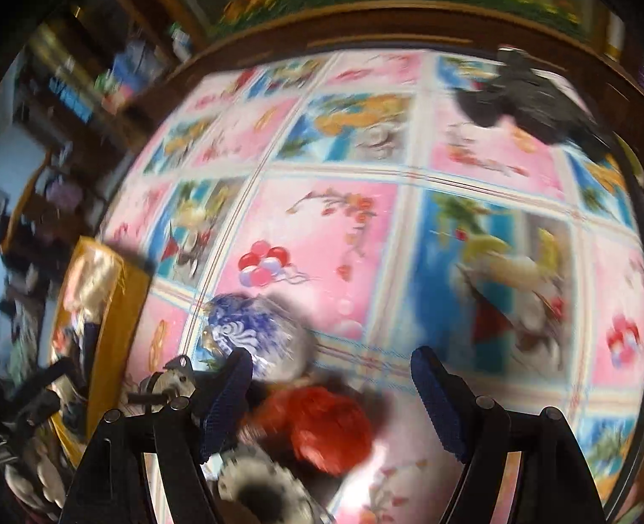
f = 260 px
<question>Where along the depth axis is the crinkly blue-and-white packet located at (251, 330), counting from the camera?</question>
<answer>17.5 centimetres</answer>
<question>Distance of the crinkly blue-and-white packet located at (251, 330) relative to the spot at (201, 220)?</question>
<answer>16.5 centimetres</answer>
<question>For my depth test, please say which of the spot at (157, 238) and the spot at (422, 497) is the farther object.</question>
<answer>The spot at (157, 238)</answer>
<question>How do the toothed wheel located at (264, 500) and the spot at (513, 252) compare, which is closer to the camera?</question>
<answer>The toothed wheel located at (264, 500)</answer>
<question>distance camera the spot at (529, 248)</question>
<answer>15.8 centimetres</answer>
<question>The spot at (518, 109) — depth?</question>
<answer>18.6 centimetres</answer>
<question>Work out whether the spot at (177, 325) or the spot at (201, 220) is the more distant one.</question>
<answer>The spot at (201, 220)</answer>
